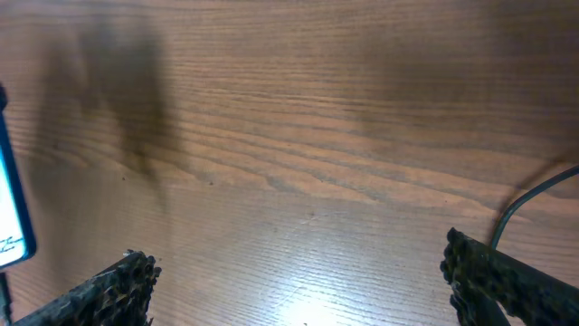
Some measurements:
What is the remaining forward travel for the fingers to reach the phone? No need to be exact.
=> approx. 80 millimeters
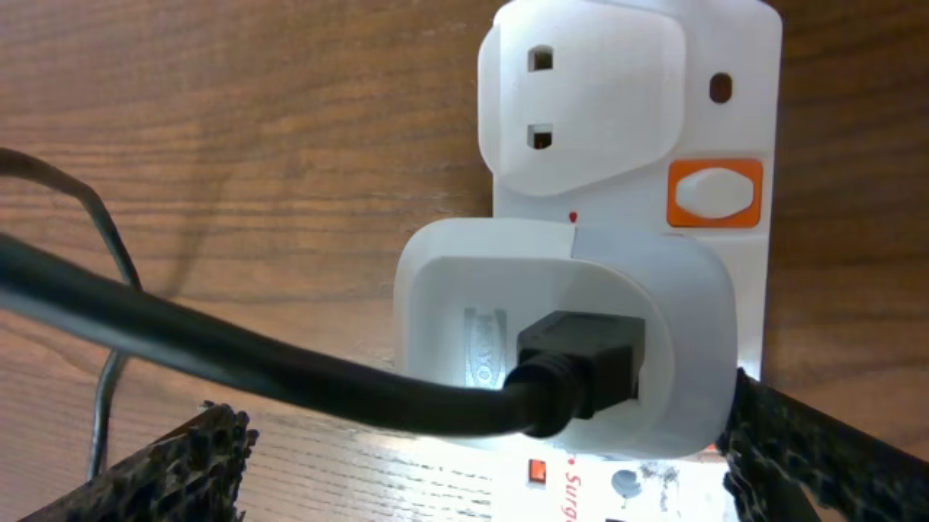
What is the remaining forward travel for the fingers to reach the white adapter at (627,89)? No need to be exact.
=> approx. 42 millimeters
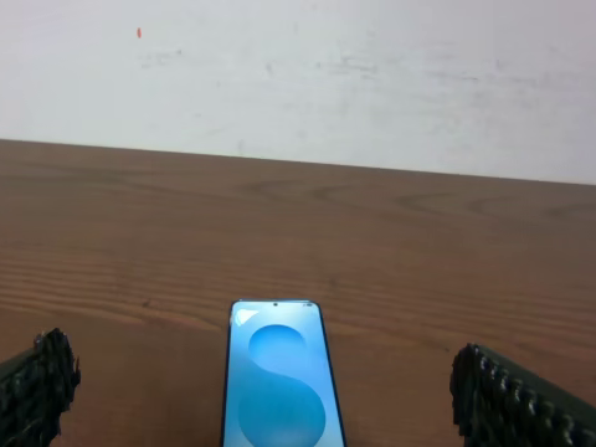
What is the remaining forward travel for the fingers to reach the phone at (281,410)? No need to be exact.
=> approx. 109 millimeters
